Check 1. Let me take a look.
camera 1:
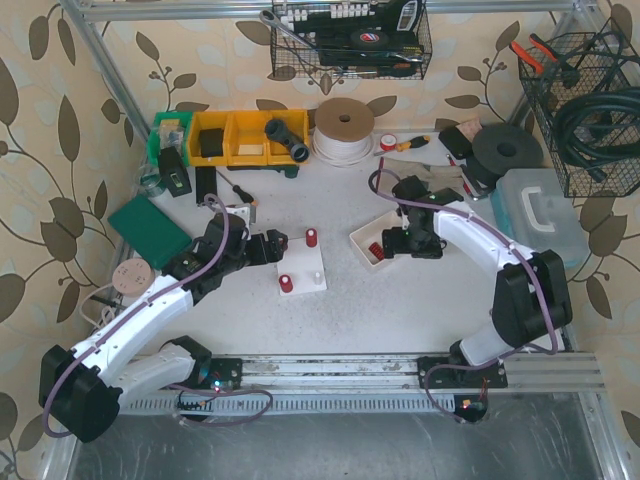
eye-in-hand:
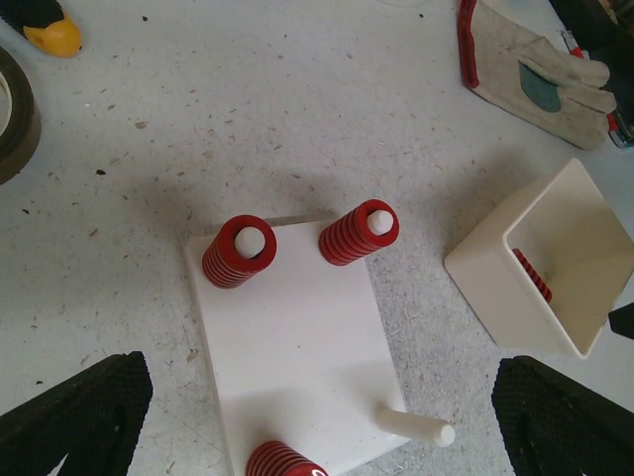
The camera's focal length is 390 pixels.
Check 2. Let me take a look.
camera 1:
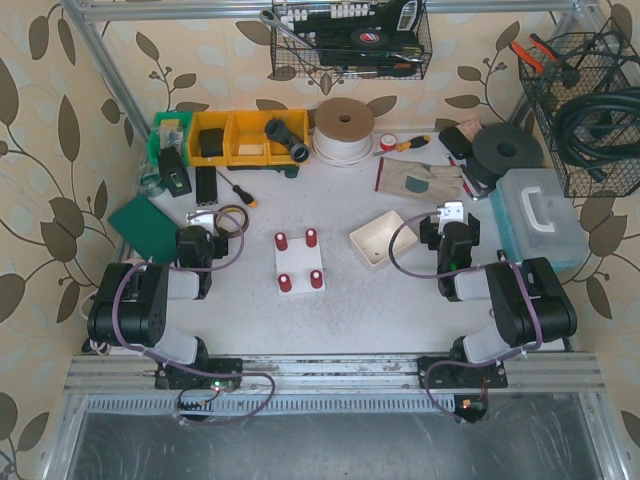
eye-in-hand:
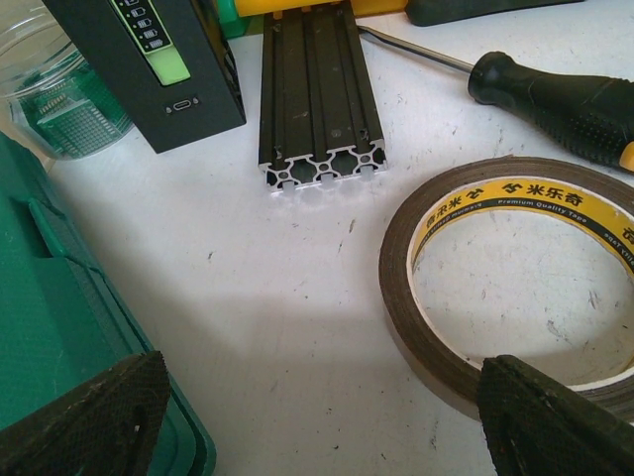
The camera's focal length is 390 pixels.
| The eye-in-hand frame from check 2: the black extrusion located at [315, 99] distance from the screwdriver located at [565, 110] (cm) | 11.5 |
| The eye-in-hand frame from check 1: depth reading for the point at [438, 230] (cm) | 34.1 |
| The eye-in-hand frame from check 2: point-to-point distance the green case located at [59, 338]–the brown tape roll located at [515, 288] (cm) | 15.5 |
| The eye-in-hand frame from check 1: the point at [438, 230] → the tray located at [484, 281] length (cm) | 6.2 |
